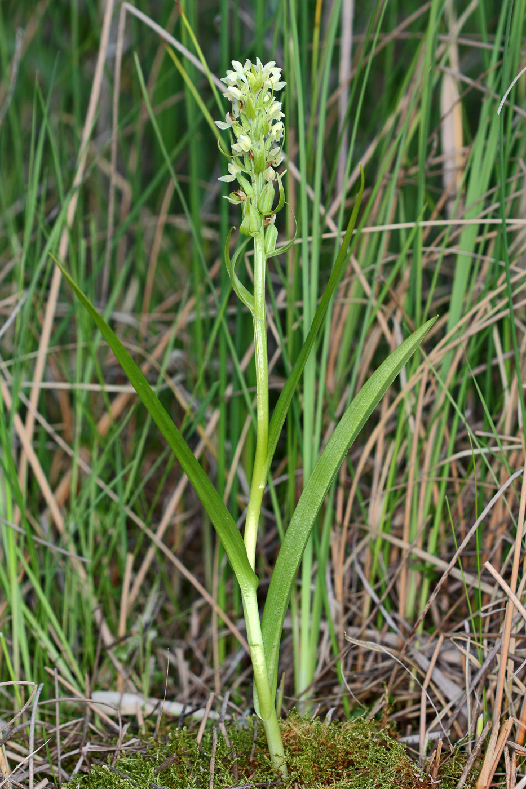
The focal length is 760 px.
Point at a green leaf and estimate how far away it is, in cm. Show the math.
Location: (321, 491)
Opposite edges: (271, 686), (435, 317)
Size in pixels = sqrt((435 - 271)**2 + (686 - 317)**2) = 404 px
Actual size ~ 20.0 cm
Distance from the camera = focal length * actual size / size in pixels = 760 * 20.0 / 404 = 37.6 cm
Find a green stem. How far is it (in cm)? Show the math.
Location: (252, 521)
Opposite edges: (257, 236), (286, 776)
Size in pixels = sqrt((286 - 257)**2 + (776 - 236)**2) = 541 px
Actual size ~ 26.9 cm
Distance from the camera = focal length * actual size / size in pixels = 760 * 26.9 / 541 = 37.8 cm
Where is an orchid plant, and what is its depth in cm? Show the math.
Location: (260, 224)
Opposite edges: (254, 64), (277, 771)
Size in pixels = sqrt((277 - 254)**2 + (771 - 64)**2) = 707 px
Actual size ~ 34.7 cm
Distance from the camera = focal length * actual size / size in pixels = 760 * 34.7 / 707 = 37.3 cm
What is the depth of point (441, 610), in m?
0.51
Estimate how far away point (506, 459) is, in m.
0.48
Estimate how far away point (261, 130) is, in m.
0.35
